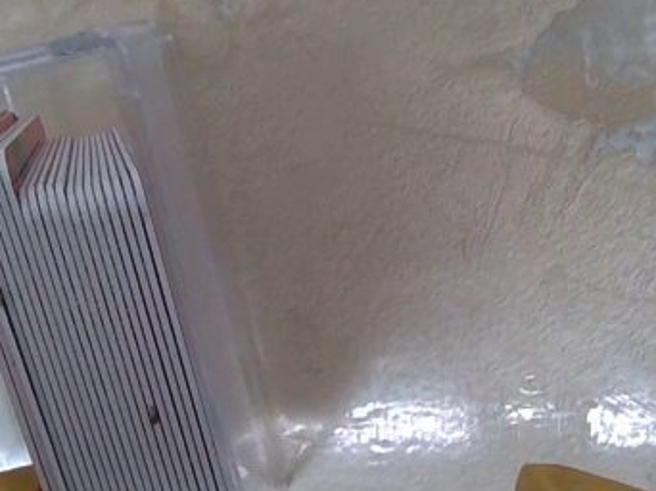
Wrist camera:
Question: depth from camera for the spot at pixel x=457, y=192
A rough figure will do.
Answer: The camera is 6 inches from the spot at pixel x=457, y=192.

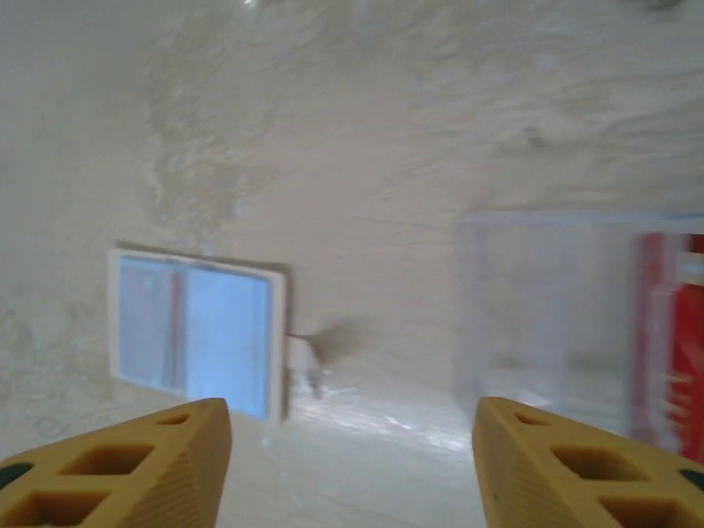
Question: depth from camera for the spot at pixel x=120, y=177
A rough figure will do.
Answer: The camera is 13 inches from the spot at pixel x=120, y=177.

